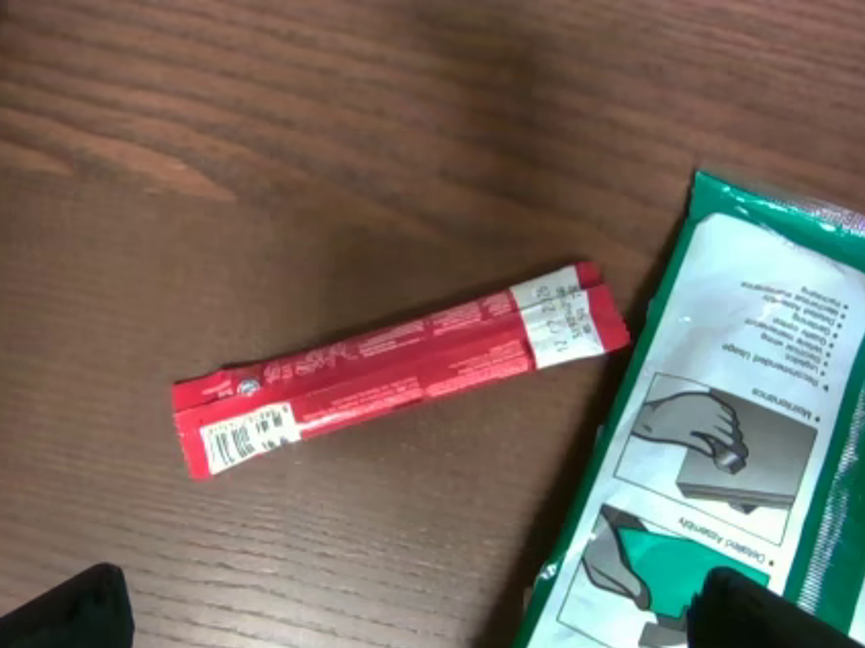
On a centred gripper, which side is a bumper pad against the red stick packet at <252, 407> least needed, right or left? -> right
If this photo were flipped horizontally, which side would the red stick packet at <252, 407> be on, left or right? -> right
